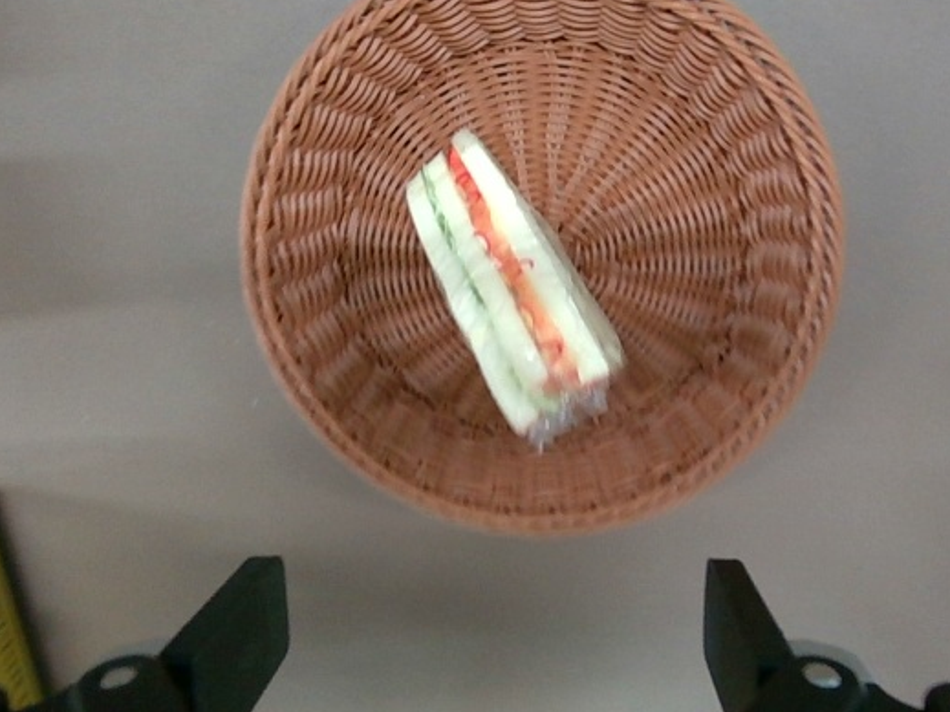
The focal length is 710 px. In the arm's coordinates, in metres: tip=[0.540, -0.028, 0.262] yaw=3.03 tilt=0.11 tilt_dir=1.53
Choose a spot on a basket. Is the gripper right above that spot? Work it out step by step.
Basket: pixel (648, 119)
Where the gripper would land: (519, 380)
Error right in the picture ≈ 0.066 m
Error up in the picture ≈ 0.104 m
Picture right, in the arm's axes = (cos(yaw), sin(yaw)) = (cos(3.03), sin(3.03)) = (-0.994, 0.111)
Picture up, in the arm's axes = (-sin(yaw), cos(yaw)) = (-0.111, -0.994)
Move = error right * picture right + error up * picture up = 0.066 * (-0.994, 0.111) + 0.104 * (-0.111, -0.994) = (-0.077, -0.096) m
Target = tip + move = (0.540, -0.028) + (-0.077, -0.096) = (0.463, -0.124) m
Length of the move = sqrt((-0.077)^2 + (-0.096)^2) = 0.123 m
Lined up (within 0.02 m)? 0.123 >= 0.02, so no
